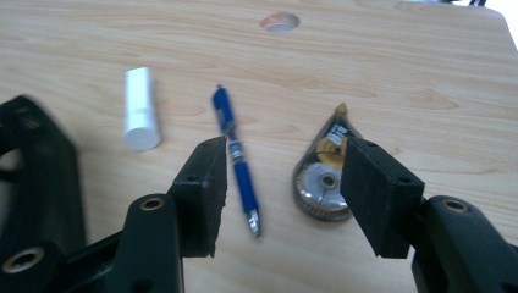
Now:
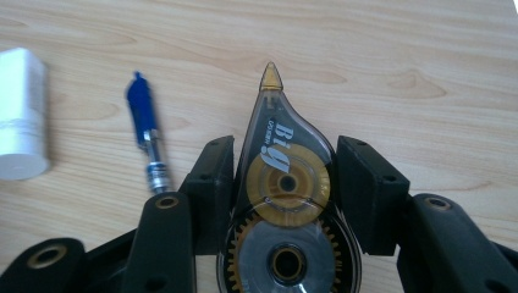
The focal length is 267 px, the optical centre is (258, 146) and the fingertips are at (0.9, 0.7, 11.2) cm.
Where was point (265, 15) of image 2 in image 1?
[312, 51]
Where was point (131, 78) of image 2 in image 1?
[214, 89]
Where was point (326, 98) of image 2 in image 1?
[360, 107]
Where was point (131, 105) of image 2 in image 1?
[215, 106]
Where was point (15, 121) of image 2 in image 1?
[143, 110]
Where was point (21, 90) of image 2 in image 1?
[145, 92]
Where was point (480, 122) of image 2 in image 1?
[487, 127]
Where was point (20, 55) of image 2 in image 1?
[142, 71]
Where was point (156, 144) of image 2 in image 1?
[234, 132]
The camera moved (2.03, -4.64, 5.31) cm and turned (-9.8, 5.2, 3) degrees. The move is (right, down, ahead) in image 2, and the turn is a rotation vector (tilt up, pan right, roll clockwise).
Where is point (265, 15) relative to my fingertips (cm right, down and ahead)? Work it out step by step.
Same point in image 1: (312, 51)
Lens distortion: small
Without the rotation = (312, 51) rotated by (9.8, -5.2, -3) degrees = (284, -5)
Shift in y = -5 - 15 = -20 px
Pixels from centre = -5 - 146 = -151 px
Depth = (focal length * move down - pixels from centre * move ahead) / shift = (267 * (-4.64) - (-151) * 5.31) / (-20) = (-1238.88 - (-801.81)) / (-20) = -437.07 / (-20) = 21.9 cm
Right of the camera = (x - centre x) * depth / focal length = (265 - 258) * 21.9 / 267 = 0.6 cm
Down from the camera = (y - centre y) * depth / focal length = (15 - 146) * 21.9 / 267 = -10.7 cm
Offset = (right, down, depth) - fingertips = (0.6, -10.7, 21.9) - (0.9, 0.7, 11.2) = (-0.3, -11.4, 10.7) cm
Between the fingers? no
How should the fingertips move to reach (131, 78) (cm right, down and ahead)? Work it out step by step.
Same point in image 1: (214, 89)
Lens distortion: small
Without the rotation = (214, 89) rotated by (9.8, -5.2, -3) degrees = (181, 40)
Shift in x = 181 - 131 = 50 px
Pixels from centre = 181 - 258 = -77 px
Depth = (focal length * move right - pixels from centre * move ahead) / shift = (267 * 2.03 - (-77) * 5.31) / 50 = (542.01 - (-408.87)) / 50 = 950.88 / 50 = 19.0 cm
Right of the camera = (x - centre x) * depth / focal length = (131 - 258) * 19.0 / 267 = -9.0 cm
Down from the camera = (y - centre y) * depth / focal length = (78 - 146) * 19.0 / 267 = -4.8 cm
Offset = (right, down, depth) - fingertips = (-9.0, -4.8, 19.0) - (0.9, 0.7, 11.2) = (-9.9, -5.5, 7.8) cm
Between the fingers? no
